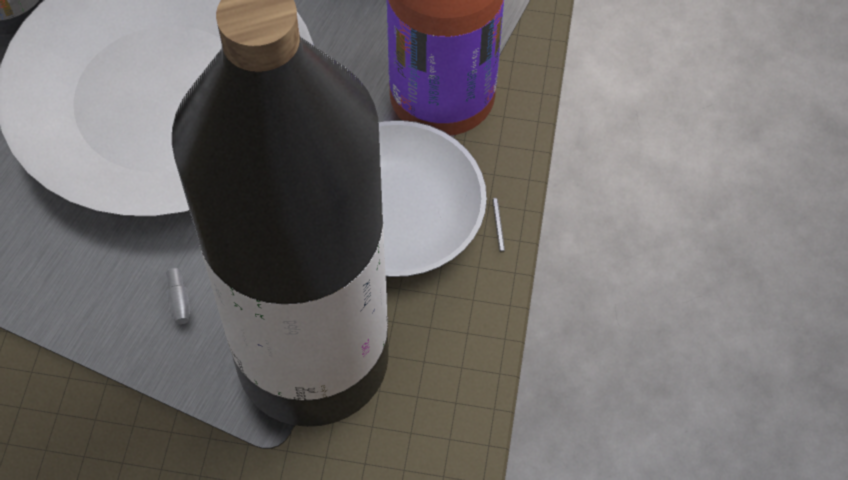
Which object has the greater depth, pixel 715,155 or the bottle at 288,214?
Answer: Pixel 715,155.
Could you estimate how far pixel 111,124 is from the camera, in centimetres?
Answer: 84.1 cm.
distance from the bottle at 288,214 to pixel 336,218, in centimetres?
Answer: 2.5 cm.
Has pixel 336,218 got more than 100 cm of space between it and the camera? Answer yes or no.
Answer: No.
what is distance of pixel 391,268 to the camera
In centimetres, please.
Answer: 78.2 cm.
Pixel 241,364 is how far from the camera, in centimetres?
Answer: 71.0 cm.
